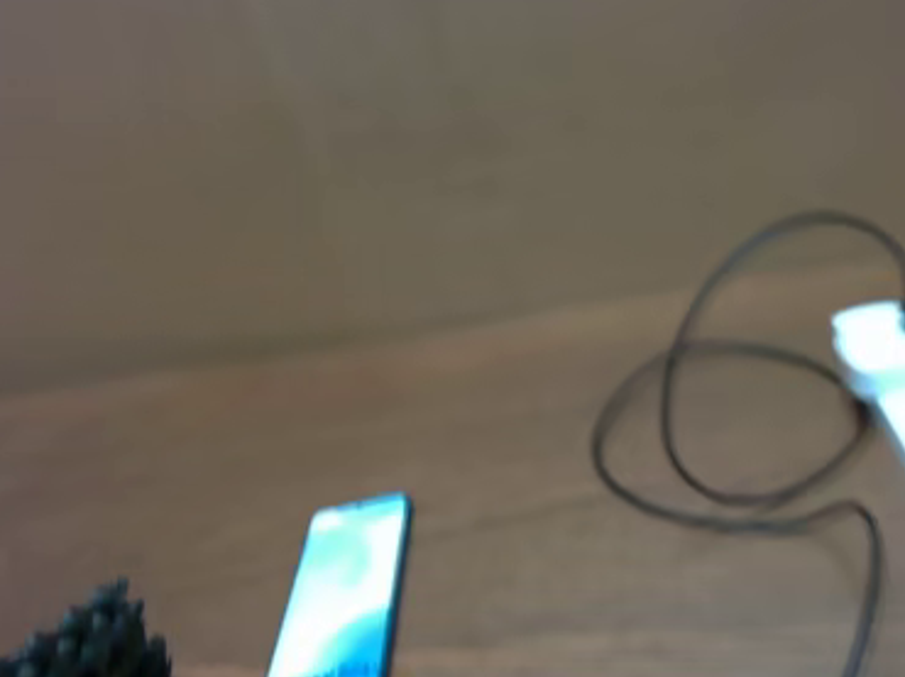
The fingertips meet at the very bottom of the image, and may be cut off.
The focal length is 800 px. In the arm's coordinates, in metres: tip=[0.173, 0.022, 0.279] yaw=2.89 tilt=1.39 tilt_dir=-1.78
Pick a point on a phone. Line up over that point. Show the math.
Phone: at (336, 631)
Going straight down, the gripper lands: below the image
Error right in the image ~ -0.210 m
Error up in the image ~ 0.238 m
Image right, in the arm's axes = (cos(yaw), sin(yaw)) = (cos(2.89), sin(2.89)) = (-0.969, 0.249)
Image up, in the arm's axes = (-sin(yaw), cos(yaw)) = (-0.249, -0.969)
Move = error right * image right + error up * image up = -0.210 * (-0.969, 0.249) + 0.238 * (-0.249, -0.969) = (0.144, -0.283) m
Target = tip + move = (0.173, 0.022) + (0.144, -0.283) = (0.317, -0.261) m
Distance to move = sqrt(0.144**2 + (-0.283)**2) = 0.318 m
Lined up to begin with (within 0.02 m)? 0.318 >= 0.02, so no
